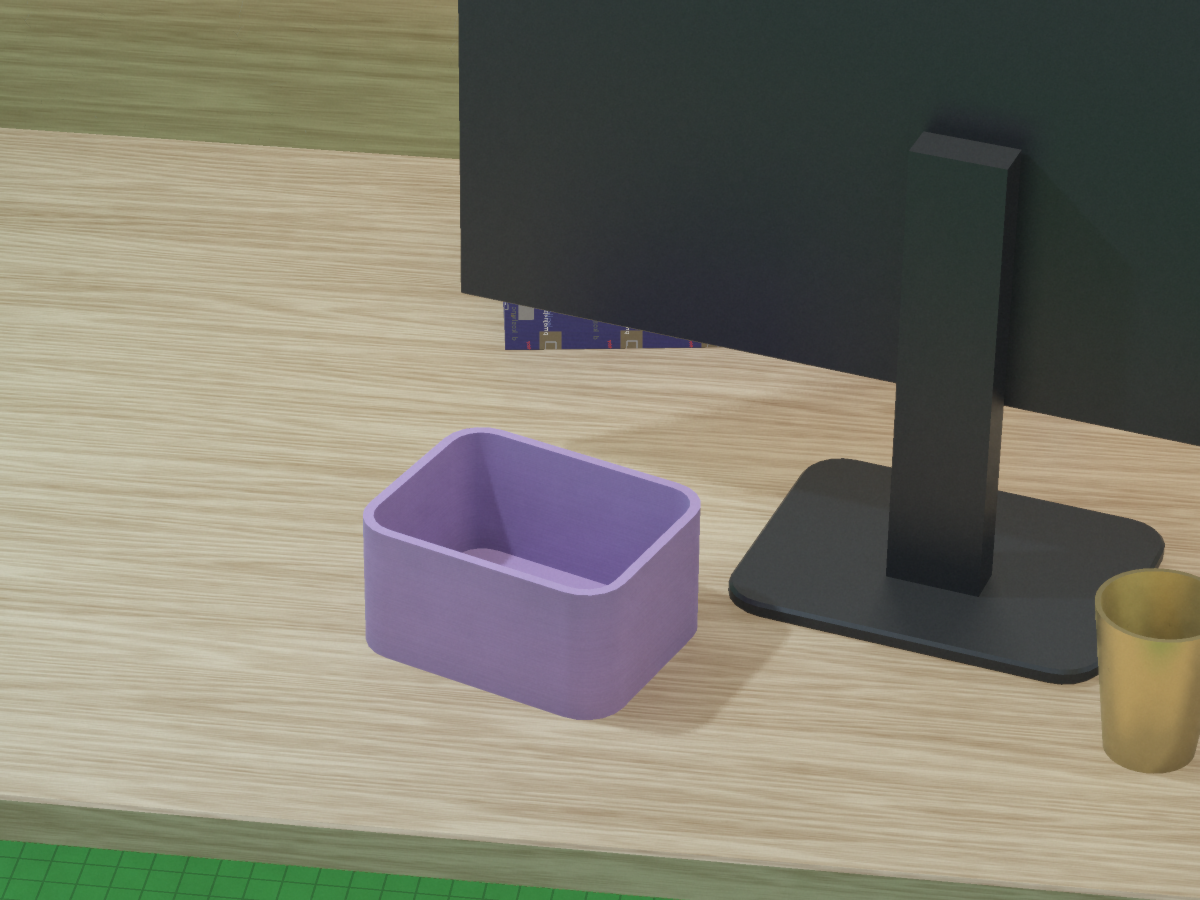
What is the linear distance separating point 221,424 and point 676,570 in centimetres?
36.9

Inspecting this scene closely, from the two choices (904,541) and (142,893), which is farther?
(142,893)

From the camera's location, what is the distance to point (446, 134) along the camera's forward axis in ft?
9.66

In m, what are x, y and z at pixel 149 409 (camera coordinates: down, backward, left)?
(-0.025, -2.510, 0.274)

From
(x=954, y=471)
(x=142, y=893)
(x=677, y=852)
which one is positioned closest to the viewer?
(x=677, y=852)

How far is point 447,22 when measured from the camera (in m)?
2.90

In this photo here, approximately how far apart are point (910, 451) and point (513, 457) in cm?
22.5

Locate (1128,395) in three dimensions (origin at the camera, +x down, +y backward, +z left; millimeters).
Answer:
(-30, -2253, -288)

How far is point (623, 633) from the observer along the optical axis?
87.33 inches

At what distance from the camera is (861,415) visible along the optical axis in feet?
8.24

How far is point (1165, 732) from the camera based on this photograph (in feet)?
7.15

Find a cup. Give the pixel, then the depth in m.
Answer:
(1149,668), 2.153 m

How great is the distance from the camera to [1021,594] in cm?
232.6

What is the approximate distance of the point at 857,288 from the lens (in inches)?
90.00

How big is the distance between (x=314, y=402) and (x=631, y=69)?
14.18 inches

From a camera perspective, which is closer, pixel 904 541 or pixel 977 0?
pixel 977 0

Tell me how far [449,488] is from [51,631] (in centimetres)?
23.7

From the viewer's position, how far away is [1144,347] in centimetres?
223.4
